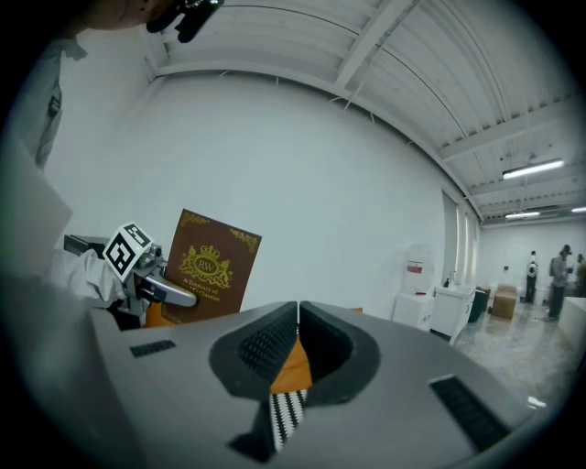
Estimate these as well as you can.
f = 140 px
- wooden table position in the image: Not in frame
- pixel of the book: 211,265
